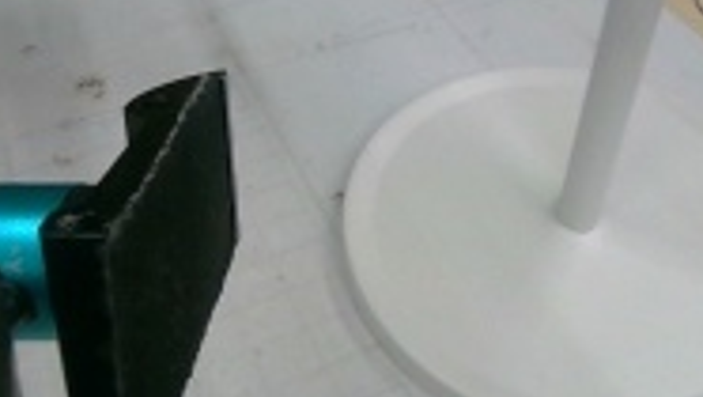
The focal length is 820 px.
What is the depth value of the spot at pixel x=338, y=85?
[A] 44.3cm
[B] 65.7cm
A
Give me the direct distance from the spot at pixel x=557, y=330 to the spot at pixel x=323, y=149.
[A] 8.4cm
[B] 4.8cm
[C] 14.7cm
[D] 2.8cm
C
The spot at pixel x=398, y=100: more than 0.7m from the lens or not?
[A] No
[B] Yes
A
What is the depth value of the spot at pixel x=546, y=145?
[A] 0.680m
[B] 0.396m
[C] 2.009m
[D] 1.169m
B
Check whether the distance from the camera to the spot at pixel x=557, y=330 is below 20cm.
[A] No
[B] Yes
A
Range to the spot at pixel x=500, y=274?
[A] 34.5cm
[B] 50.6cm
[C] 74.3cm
A
